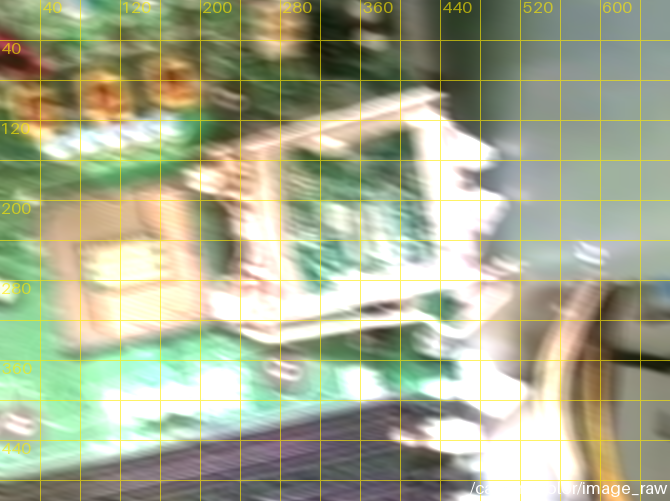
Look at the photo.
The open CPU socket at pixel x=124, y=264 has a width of 1.6 inches.
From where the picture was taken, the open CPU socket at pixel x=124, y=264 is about 8.9 inches away.
